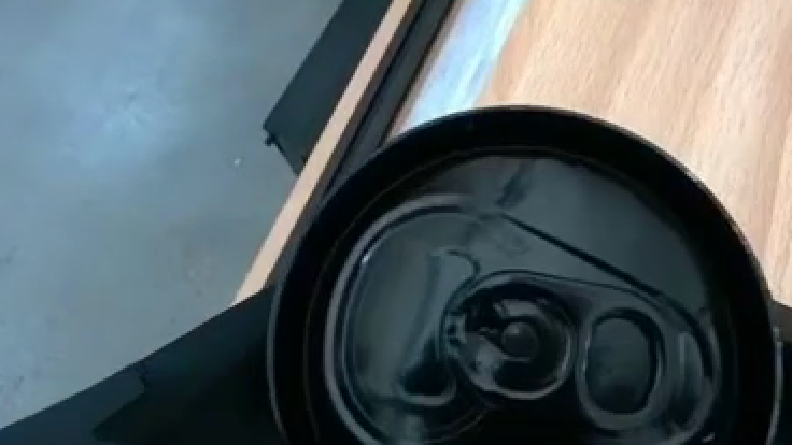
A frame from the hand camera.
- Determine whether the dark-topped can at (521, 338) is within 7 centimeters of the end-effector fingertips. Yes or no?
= Yes.
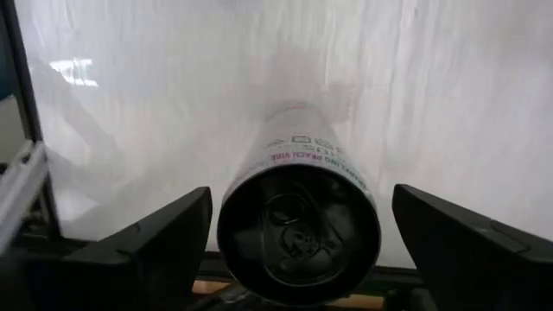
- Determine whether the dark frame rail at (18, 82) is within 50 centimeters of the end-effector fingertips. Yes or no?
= Yes.
